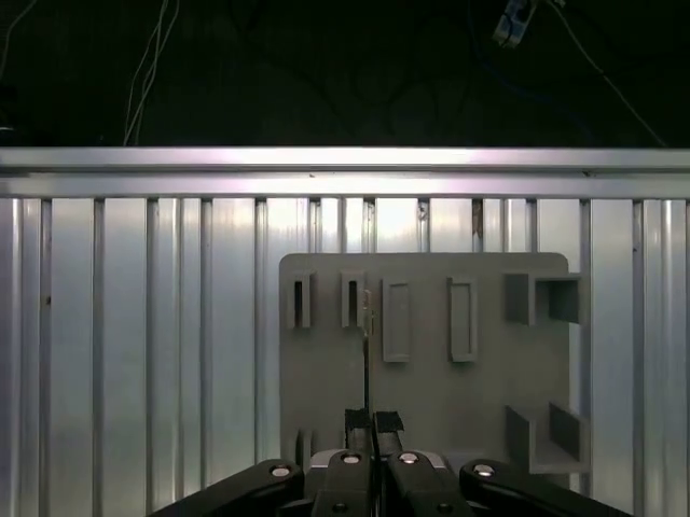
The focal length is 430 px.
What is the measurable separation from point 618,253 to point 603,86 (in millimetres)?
1077

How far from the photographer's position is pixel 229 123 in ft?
3.746

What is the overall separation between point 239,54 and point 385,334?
109.5 cm

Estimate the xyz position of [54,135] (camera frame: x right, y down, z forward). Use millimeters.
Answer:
(-787, -354, 1151)

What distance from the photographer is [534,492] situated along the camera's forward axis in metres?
0.096

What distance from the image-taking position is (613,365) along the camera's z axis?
311 millimetres

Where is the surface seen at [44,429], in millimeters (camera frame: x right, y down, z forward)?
(-221, 122, 312)

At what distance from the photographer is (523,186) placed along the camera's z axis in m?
0.313

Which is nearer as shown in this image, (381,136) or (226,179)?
(226,179)

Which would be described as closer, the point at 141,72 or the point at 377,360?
the point at 377,360

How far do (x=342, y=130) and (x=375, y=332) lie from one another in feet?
3.051

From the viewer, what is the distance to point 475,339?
29.4cm

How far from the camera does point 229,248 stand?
0.313 m

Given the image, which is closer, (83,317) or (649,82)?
(83,317)

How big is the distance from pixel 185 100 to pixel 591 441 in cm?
118.2

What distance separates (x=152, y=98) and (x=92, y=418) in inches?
41.93

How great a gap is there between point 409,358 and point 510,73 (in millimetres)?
1100

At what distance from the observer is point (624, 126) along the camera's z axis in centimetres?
114.0

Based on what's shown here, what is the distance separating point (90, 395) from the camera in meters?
0.311

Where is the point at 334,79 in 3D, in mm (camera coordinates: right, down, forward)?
(-23, -498, 1139)

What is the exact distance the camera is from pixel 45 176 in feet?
1.028
